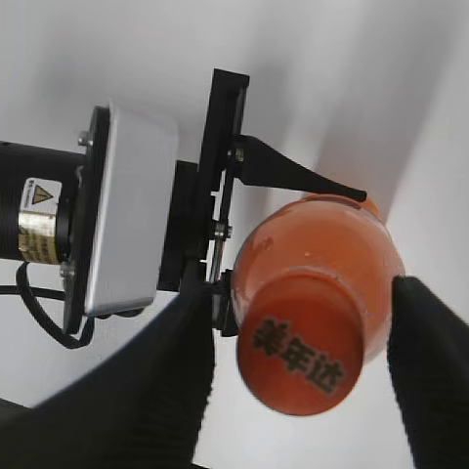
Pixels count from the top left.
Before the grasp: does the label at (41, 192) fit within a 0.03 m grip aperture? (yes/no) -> yes
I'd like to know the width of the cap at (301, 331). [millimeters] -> 29 mm
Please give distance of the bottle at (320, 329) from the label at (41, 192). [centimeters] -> 15.6 cm
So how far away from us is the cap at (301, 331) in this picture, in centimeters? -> 10.7 cm
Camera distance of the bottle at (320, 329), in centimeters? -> 10.8 cm
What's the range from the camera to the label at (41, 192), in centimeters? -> 20.5 cm
